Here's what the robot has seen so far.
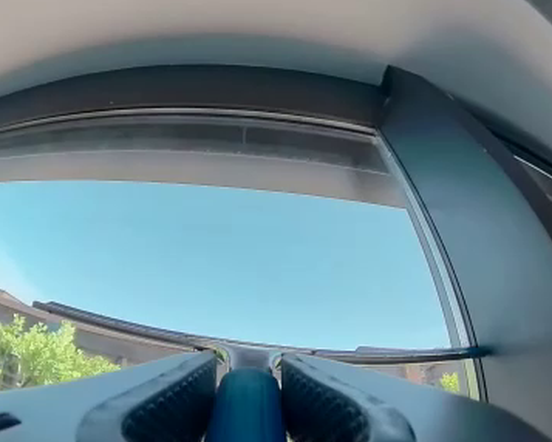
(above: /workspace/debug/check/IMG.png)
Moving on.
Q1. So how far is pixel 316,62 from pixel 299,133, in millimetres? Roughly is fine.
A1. 141 millimeters

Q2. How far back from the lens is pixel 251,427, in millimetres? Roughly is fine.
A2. 60 millimeters

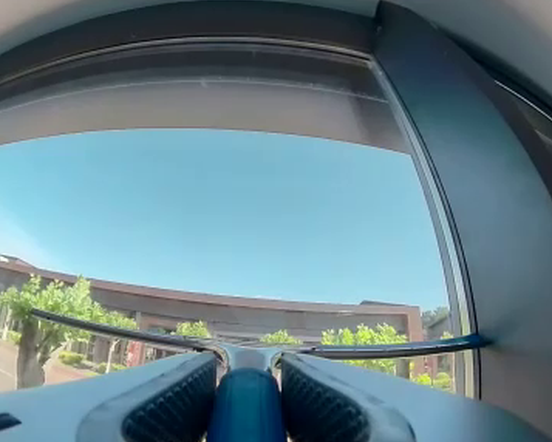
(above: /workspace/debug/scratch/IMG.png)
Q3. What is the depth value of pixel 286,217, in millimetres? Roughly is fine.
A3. 406 millimeters

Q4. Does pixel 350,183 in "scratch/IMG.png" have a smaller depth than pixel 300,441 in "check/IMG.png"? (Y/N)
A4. N

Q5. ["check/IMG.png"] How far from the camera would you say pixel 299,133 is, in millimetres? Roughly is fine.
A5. 458 millimeters

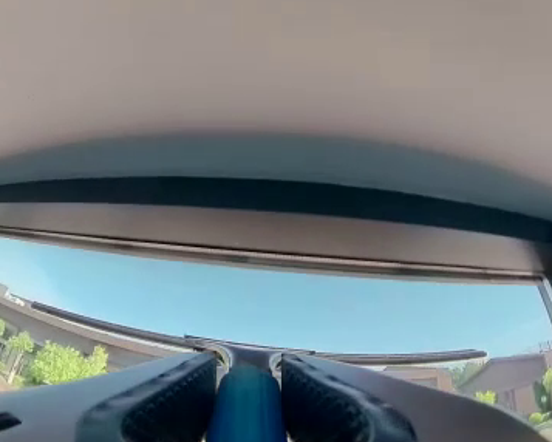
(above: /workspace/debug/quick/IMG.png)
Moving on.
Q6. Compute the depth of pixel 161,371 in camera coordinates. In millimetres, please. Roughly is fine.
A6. 62 millimeters

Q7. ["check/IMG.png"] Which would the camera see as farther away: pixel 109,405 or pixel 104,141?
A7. pixel 104,141

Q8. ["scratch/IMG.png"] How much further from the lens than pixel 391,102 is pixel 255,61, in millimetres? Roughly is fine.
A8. 102 millimeters

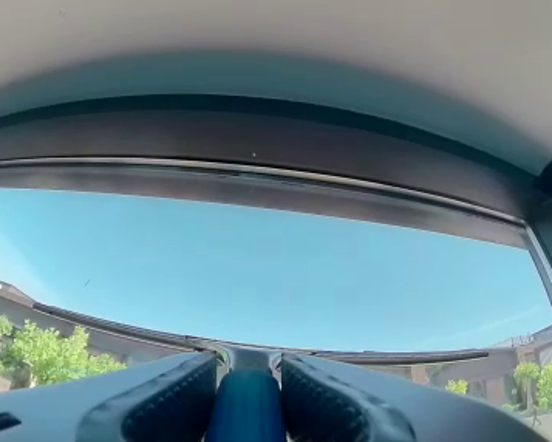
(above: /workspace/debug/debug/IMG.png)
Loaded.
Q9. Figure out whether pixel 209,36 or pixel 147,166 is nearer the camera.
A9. pixel 209,36

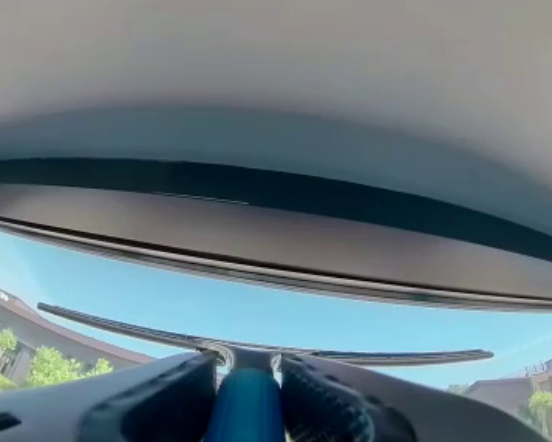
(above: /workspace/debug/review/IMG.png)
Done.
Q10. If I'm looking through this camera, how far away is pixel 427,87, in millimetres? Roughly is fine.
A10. 149 millimeters

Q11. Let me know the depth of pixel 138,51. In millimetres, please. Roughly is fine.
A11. 142 millimeters

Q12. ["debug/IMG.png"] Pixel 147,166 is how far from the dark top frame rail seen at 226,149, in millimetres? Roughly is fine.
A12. 121 millimeters

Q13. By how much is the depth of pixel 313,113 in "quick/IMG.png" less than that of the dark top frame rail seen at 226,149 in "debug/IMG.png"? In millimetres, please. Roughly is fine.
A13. 86 millimeters

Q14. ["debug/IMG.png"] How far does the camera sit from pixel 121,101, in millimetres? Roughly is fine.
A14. 279 millimeters

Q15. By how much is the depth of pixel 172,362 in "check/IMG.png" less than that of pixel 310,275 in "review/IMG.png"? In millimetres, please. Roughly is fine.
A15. 151 millimeters

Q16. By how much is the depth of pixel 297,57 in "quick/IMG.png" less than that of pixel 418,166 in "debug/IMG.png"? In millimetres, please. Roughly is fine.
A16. 137 millimeters

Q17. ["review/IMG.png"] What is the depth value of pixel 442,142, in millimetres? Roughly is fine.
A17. 177 millimeters

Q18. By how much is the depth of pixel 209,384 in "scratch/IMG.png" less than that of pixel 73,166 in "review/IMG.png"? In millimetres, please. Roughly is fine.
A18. 117 millimeters

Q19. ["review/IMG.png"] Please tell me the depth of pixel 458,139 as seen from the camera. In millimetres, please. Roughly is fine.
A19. 172 millimeters

